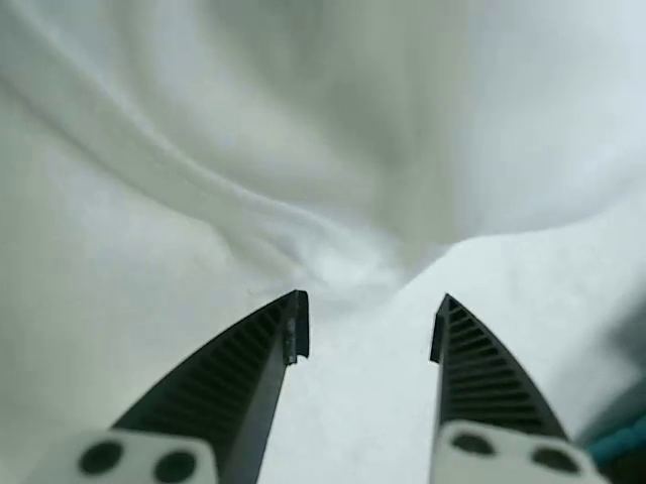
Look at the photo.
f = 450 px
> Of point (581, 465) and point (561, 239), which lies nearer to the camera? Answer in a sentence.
It looks like point (581, 465) is nearer.
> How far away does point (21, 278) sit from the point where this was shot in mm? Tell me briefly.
About 137 millimetres from the camera.
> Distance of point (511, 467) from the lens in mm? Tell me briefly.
Maybe 70 millimetres.
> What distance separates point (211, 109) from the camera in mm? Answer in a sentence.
Its depth is about 117 millimetres.
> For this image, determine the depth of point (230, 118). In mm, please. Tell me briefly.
Around 118 millimetres.
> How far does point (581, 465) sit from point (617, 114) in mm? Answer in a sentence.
I'd say 88 millimetres.
